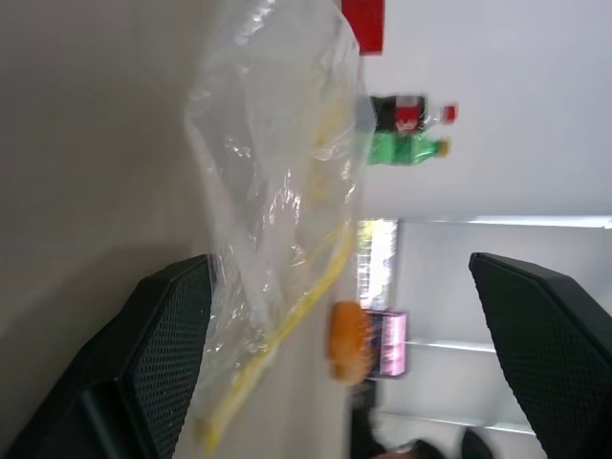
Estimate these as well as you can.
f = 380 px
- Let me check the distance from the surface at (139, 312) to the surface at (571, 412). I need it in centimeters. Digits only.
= 7.7
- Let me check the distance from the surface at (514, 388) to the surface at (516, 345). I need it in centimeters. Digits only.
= 0.9
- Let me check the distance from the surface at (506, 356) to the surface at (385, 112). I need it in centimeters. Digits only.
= 57.4
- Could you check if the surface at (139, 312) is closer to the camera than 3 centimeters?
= no
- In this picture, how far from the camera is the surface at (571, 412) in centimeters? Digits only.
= 6.3
